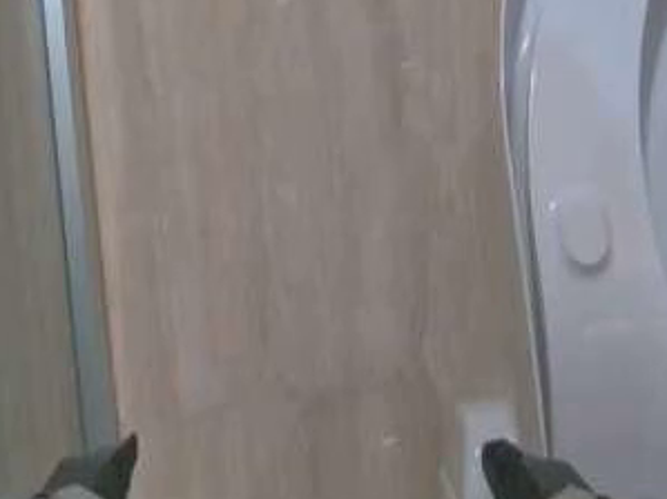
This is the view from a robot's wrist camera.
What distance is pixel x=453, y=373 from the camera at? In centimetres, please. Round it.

Approximately 84cm.

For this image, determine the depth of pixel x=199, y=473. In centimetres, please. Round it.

Approximately 82cm.

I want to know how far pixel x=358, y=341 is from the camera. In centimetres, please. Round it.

Approximately 83cm.

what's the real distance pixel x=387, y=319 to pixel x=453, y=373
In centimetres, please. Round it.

Approximately 9cm.

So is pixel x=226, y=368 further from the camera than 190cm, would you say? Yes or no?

No.

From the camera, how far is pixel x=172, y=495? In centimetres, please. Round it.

Approximately 82cm.

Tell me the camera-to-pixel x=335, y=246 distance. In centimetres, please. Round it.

Approximately 84cm.

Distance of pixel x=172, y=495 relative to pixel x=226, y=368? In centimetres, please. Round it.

Approximately 13cm.

